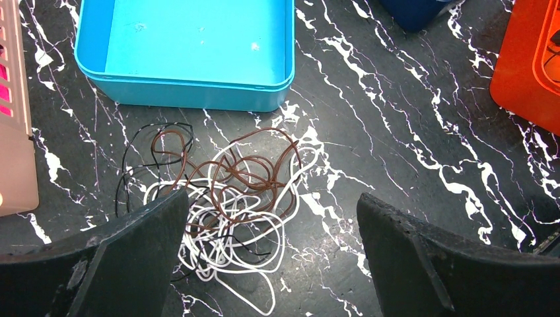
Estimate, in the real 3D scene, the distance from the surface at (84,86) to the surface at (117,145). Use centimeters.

6.9

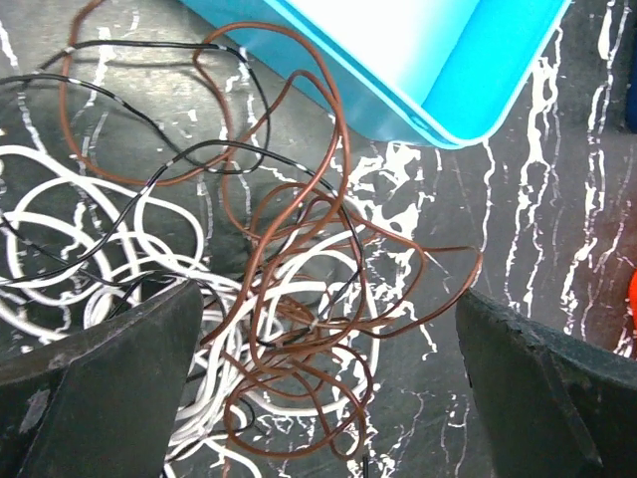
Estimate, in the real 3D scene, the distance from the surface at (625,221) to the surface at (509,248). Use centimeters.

12.1

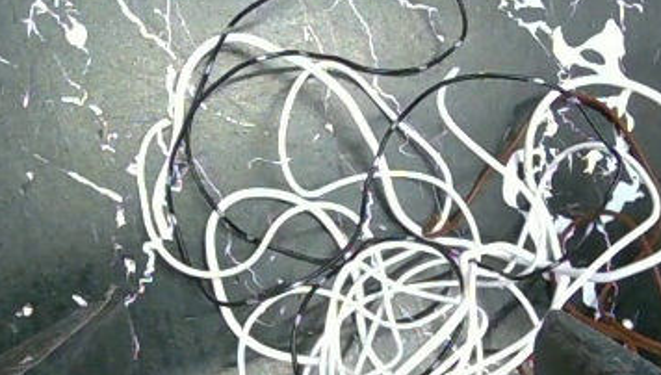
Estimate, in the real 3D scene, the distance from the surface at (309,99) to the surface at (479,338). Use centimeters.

9.7

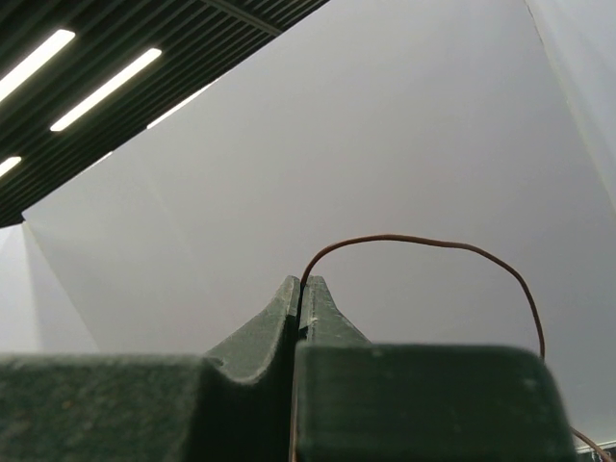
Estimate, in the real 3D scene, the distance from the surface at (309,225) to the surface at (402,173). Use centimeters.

21.4

